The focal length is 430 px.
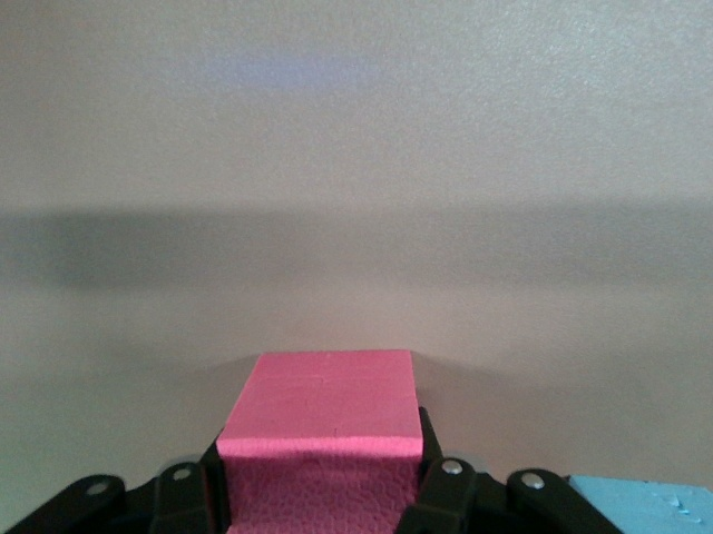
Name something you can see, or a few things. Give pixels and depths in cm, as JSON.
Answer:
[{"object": "pink foam cube", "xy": [321, 428], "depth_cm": 12.0}]

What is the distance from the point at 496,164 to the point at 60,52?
0.515 feet

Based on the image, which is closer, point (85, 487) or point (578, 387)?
point (85, 487)

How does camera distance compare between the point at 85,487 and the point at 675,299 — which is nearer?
the point at 85,487

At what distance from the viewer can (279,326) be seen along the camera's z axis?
6.84 inches

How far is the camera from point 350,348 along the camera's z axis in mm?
175

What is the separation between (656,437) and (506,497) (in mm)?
118

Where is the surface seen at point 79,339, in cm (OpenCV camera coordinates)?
(-11.8, 3.0, 18.0)

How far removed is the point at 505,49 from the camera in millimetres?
142

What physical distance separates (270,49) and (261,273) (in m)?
0.08

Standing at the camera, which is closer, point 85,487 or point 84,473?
point 85,487

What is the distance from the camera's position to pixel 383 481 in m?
0.12

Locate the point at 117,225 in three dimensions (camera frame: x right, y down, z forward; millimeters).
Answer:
(-93, -17, 165)

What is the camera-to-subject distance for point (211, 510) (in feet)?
0.32

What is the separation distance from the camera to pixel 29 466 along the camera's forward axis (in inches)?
7.88

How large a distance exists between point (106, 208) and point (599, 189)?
18.4 cm

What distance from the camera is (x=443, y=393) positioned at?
180mm

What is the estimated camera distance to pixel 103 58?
14.8cm
